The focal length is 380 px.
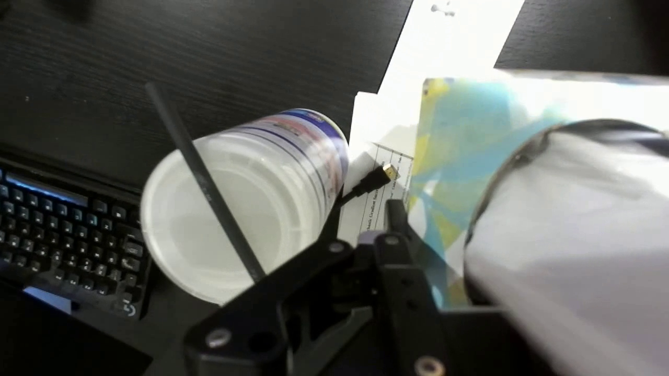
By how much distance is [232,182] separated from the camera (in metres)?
0.22

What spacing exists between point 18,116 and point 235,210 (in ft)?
1.36

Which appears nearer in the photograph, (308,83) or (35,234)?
(308,83)

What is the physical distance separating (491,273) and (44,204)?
1.682 feet

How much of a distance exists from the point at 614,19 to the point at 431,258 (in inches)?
14.17

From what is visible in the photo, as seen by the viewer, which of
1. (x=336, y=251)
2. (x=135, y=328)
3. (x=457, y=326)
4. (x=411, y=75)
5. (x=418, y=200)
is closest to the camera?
(x=457, y=326)

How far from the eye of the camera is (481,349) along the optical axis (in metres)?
0.09

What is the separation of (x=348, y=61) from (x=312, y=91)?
49 millimetres

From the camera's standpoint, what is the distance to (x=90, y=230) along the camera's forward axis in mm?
449

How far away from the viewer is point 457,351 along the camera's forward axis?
0.265ft

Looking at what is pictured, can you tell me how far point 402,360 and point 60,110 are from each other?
1.719ft

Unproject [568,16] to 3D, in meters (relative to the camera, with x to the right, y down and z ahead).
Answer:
(0.218, -0.162, 0.360)

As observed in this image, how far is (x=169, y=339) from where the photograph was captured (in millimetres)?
527

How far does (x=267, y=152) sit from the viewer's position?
22.5 cm

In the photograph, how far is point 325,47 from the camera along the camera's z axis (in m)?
0.40

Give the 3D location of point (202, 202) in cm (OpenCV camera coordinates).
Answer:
(-7.9, 0.8, 22.6)

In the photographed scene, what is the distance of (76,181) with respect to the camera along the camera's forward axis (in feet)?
1.48

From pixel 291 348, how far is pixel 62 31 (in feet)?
1.61

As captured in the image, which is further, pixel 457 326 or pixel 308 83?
pixel 308 83

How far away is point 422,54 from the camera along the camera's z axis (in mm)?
379

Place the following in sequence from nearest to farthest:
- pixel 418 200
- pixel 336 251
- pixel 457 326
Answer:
pixel 457 326, pixel 336 251, pixel 418 200

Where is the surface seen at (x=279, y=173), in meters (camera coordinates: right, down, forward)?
(-0.032, -0.009, 0.220)

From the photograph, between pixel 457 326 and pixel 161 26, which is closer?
pixel 457 326
